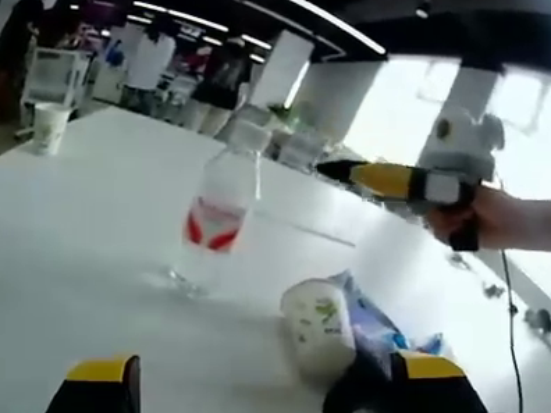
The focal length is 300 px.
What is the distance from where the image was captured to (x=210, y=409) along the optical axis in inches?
6.88

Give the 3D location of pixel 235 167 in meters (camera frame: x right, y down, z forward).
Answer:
(-0.033, -0.033, 0.249)

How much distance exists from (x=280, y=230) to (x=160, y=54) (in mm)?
2573

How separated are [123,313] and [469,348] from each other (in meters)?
0.597

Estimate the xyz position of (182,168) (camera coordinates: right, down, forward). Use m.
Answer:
(-0.205, -0.086, 0.634)

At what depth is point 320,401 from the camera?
0.224m

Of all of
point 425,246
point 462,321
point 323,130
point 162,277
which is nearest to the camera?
point 162,277

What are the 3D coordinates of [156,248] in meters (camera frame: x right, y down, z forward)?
(-0.142, 0.049, 0.331)

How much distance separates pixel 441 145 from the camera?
26.5 centimetres

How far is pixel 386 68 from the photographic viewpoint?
4066 millimetres

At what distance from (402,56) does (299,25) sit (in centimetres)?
199.1

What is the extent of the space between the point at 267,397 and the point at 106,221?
27.8 centimetres

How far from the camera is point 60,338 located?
0.162 m

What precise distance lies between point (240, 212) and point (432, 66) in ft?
13.437

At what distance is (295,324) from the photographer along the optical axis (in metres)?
0.261

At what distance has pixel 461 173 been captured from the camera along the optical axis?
247mm

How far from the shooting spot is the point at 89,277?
0.234 meters

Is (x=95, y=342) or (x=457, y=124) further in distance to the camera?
(x=457, y=124)

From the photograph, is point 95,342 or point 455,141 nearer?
point 95,342

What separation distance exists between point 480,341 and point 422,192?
0.537 meters

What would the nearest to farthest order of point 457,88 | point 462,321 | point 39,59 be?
point 462,321 → point 39,59 → point 457,88

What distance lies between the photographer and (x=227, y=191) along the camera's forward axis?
0.808 feet
